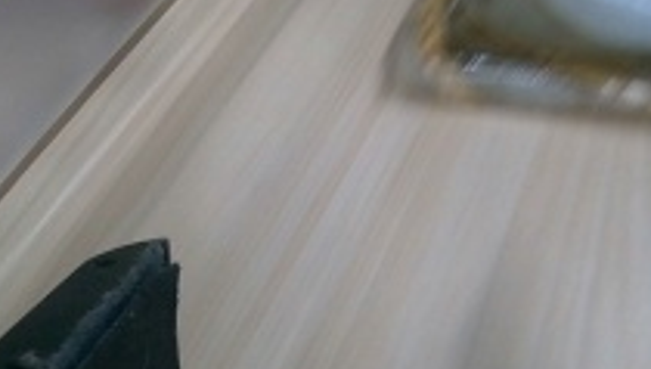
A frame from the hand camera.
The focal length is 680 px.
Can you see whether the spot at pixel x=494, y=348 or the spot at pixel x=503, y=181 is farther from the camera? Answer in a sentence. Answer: In terms of distance to the camera, between the spot at pixel x=494, y=348 and the spot at pixel x=503, y=181 the larger belongs to the spot at pixel x=503, y=181.
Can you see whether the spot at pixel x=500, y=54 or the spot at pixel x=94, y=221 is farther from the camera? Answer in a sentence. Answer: In terms of distance to the camera, between the spot at pixel x=500, y=54 and the spot at pixel x=94, y=221 the larger belongs to the spot at pixel x=500, y=54.
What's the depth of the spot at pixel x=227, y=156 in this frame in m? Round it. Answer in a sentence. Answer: The camera is separated from the spot at pixel x=227, y=156 by 0.17 m.
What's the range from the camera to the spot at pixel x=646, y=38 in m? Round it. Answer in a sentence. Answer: Measured from the camera, the spot at pixel x=646, y=38 is 0.17 m away.
